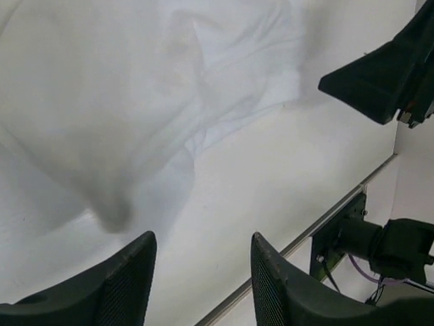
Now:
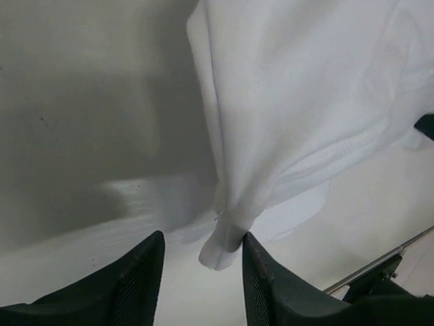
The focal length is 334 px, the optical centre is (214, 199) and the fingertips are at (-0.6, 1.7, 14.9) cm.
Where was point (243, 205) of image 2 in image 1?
[97, 205]
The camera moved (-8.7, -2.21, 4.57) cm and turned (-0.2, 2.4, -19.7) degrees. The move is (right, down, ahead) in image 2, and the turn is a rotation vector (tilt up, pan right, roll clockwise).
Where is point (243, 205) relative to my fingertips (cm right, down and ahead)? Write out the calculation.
In image 1: (97, 205)
Lens distortion: small
With the camera's turn undone = (97, 205) rotated by (0.2, -2.4, 19.7) degrees = (86, 161)
Shift in x = 86 - 243 = -157 px
Pixels from centre = 86 - 214 = -128 px
Depth = (focal length * move right - pixels from centre * move ahead) / shift = (334 * (-8.7) - (-128) * 4.57) / (-157) = (-2905.8 - (-584.96)) / (-157) = -2320.84 / (-157) = 14.8 cm
Right of the camera = (x - centre x) * depth / focal length = (243 - 214) * 14.8 / 334 = 1.3 cm
Down from the camera = (y - centre y) * depth / focal length = (205 - 199) * 14.8 / 334 = 0.3 cm
From the fingertips = (right, down, depth) - fingertips = (1.3, 0.3, 14.8) - (-0.6, 1.7, 14.9) = (1.9, -1.4, -0.1) cm
If I closed now, would that point be between the fingertips? maybe
